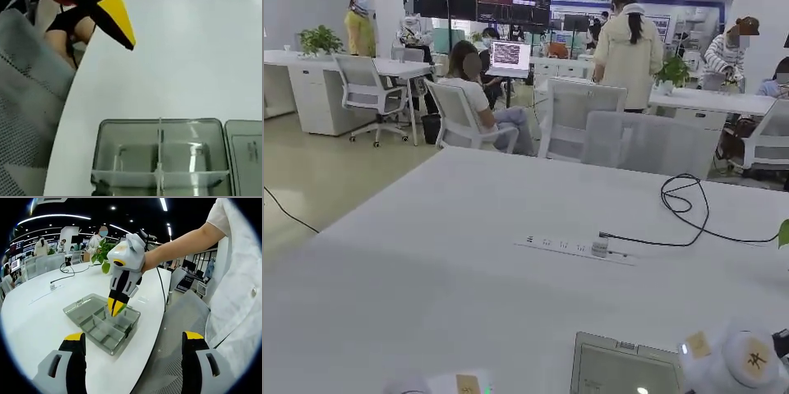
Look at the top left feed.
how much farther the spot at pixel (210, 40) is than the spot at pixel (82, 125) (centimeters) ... 8
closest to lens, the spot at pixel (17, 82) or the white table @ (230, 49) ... spot at pixel (17, 82)
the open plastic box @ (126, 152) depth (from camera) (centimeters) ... 21
